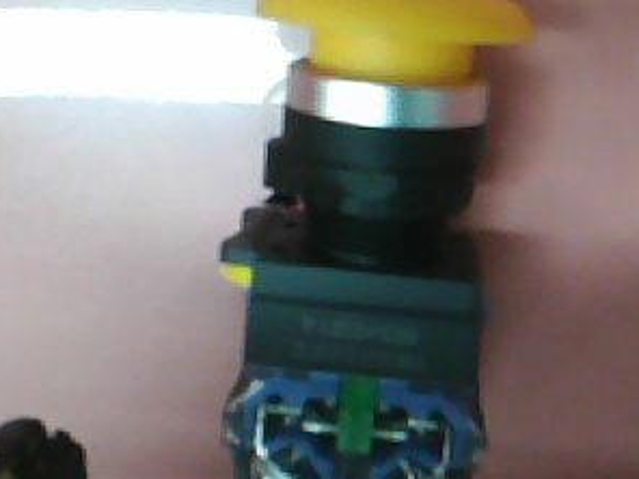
Depth to the point at <20, 117>, please. In millimeters, please. 178
Depth to the point at <329, 100>, please. In millimeters, please. 142
Depth to the point at <579, 277>, please. In millimeters, please. 176
Depth to the point at <305, 70>, please. In millimeters, please. 145
Depth to the point at <188, 460>, please. In millimeters, please. 187
Depth to the point at <3, 313>, please. In millimeters, please. 184
Would the point at <456, 294> be more than 92 mm from the camera in this shot? Yes
How far does the point at <329, 100> sit from the point at <579, 277>? In millimeters, please. 60
